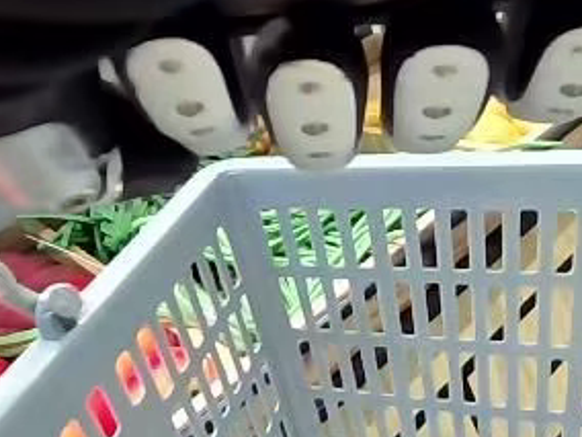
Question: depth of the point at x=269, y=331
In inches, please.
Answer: 12.9 in

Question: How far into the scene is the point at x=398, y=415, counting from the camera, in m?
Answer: 0.356 m

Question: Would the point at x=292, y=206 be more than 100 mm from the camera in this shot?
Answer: yep

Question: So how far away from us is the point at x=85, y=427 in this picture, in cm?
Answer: 21.4 cm

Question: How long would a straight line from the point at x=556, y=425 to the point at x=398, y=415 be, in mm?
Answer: 83 mm

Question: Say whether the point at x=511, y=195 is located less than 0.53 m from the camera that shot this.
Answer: yep

